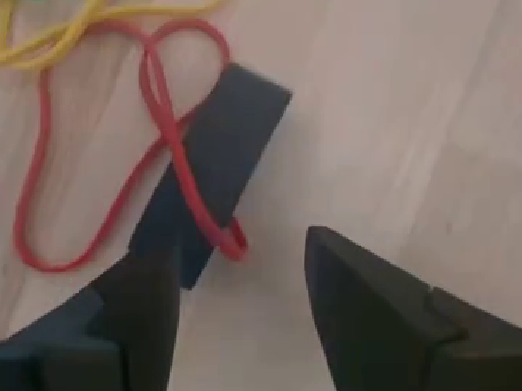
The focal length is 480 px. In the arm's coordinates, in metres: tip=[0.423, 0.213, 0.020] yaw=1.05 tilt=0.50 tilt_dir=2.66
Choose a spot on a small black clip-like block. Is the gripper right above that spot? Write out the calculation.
Small black clip-like block: pixel (230, 131)
Going straight down, the gripper lands at: (235, 258)
Error right in the image ≈ -0.002 m
Error up in the image ≈ 0.032 m
Image right, in the arm's axes = (cos(yaw), sin(yaw)) = (cos(1.05), sin(1.05)) = (0.498, 0.867)
Image up, in the arm's axes = (-sin(yaw), cos(yaw)) = (-0.867, 0.498)
Move = error right · image right + error up · image up = -0.002 · (0.498, 0.867) + 0.032 · (-0.867, 0.498) = (-0.029, 0.014) m
New position = tip + move = (0.423, 0.213) + (-0.029, 0.014) = (0.394, 0.227) m
Distance to move = √((-0.029)² + 0.014²) = 0.032 m
Lined up (within 0.02 m)? 0.032 ≥ 0.02, so no
